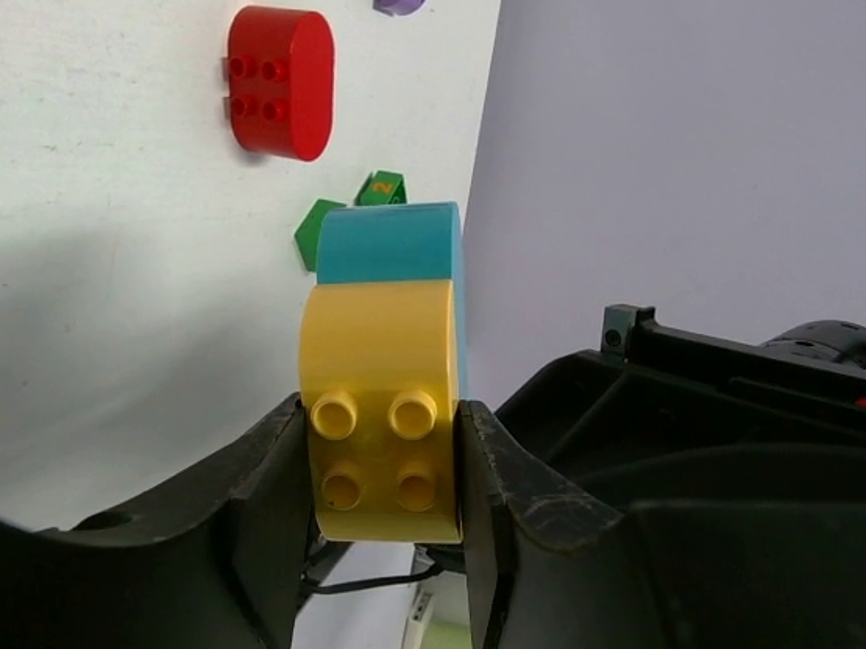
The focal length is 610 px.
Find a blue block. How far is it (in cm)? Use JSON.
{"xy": [406, 241], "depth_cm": 14.2}
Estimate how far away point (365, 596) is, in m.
0.691
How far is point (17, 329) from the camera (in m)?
0.201
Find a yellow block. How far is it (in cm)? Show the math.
Location: (378, 340)
Edge pixels: (376, 283), (382, 539)
Size in the image = sqrt((382 - 376)^2 + (539 - 283)^2) = 256 px
Real size ≈ 5.9 cm
Depth = focal length * real size / size in the image = 610 * 5.9 / 256 = 14.1 cm
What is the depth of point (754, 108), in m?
0.612
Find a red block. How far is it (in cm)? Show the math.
Location: (281, 49)
Edge pixels: (280, 10), (280, 155)
Size in the image = 155 - 10 = 145 px
Real size ≈ 5.9 cm
Depth = focal length * real size / size in the image = 610 * 5.9 / 145 = 24.8 cm
